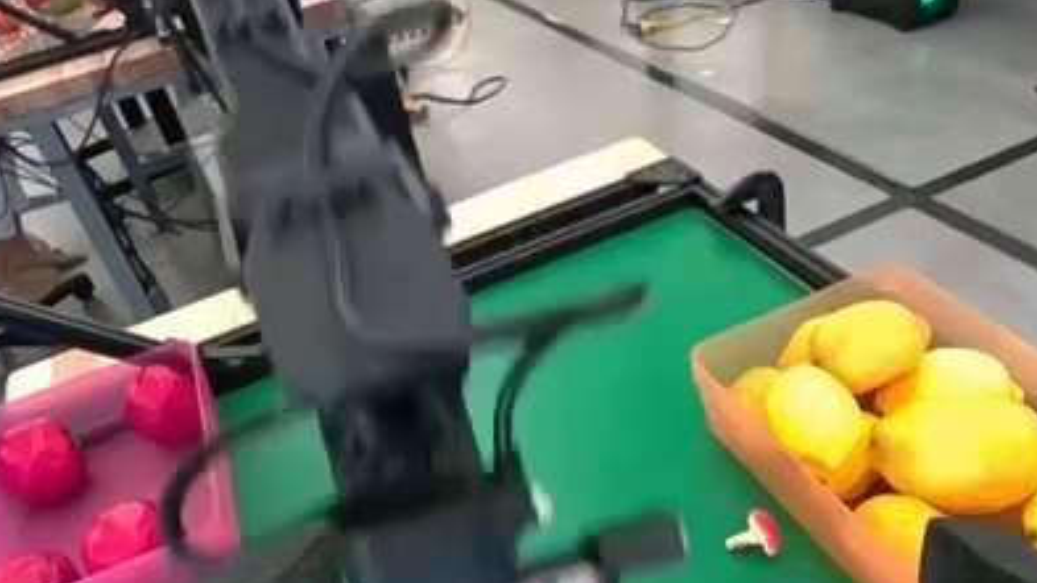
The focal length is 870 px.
Which half of the photo, right or left, would you crop off to keep the round red toy fruit at pixel (120, 539)?
Answer:
Right
To tow the yellow oval fruit at pixel (869, 336) further from the centre of the photo, which side of it should the rope be tied to, left or right?
Answer:
Right
Put a dot at the midpoint of the yellow oval fruit at pixel (869, 336) and the round red toy fruit at pixel (120, 539): is the yellow oval fruit at pixel (869, 336) to the dot's right or left?
Answer:
Right
